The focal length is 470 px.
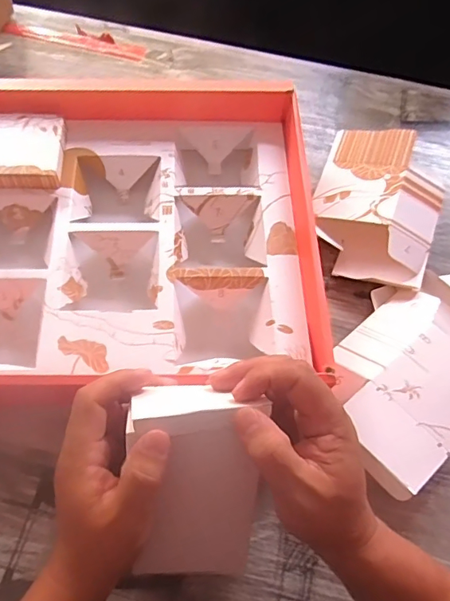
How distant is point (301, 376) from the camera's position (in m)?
0.281

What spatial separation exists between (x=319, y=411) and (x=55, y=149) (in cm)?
38.1

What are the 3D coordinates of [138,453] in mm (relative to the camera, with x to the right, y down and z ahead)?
(-50, 89, 262)

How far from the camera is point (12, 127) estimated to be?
508 mm

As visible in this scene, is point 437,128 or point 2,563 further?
point 437,128

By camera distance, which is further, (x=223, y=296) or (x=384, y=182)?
(x=384, y=182)

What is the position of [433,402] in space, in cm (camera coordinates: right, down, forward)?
(17.3, 8.7, 39.5)

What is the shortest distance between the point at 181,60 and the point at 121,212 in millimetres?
259

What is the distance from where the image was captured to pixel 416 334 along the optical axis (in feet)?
1.411

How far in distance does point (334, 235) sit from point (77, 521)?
37.8 cm

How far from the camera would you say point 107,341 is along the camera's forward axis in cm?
39.9

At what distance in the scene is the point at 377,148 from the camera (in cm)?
55.8

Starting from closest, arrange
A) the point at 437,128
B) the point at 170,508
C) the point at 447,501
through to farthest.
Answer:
the point at 170,508
the point at 447,501
the point at 437,128

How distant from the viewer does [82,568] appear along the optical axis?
0.264 m

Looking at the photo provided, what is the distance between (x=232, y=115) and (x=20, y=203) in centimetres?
24.7

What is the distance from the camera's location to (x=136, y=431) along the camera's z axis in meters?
0.268

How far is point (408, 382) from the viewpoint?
40.3 centimetres

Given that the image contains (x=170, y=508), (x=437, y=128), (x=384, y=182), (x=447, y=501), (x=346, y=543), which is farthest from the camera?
(x=437, y=128)

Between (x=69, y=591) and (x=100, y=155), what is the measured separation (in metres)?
0.413

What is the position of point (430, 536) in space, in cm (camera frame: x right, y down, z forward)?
(17.1, 19.6, 37.8)

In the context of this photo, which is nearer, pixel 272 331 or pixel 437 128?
pixel 272 331

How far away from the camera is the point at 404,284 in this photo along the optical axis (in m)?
0.479

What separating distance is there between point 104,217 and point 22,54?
29.5cm
